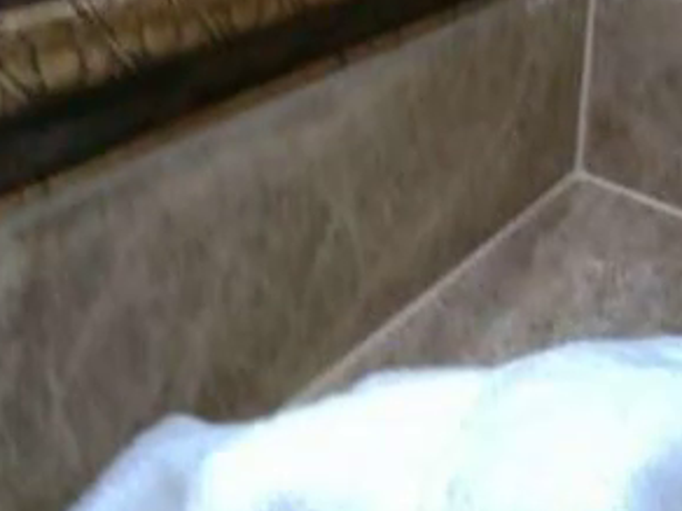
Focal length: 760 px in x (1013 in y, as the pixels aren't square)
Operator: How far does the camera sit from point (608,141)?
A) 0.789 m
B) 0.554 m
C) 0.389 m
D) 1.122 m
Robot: B) 0.554 m
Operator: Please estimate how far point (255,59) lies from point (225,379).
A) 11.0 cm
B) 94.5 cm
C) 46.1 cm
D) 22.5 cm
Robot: A) 11.0 cm
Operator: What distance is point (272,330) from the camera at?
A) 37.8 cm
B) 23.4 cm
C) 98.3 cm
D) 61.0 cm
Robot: A) 37.8 cm
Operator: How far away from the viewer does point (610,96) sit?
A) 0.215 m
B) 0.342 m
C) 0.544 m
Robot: C) 0.544 m
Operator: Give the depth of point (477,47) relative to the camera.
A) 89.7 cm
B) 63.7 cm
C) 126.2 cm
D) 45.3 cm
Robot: D) 45.3 cm
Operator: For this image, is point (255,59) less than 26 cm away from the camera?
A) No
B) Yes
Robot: A) No
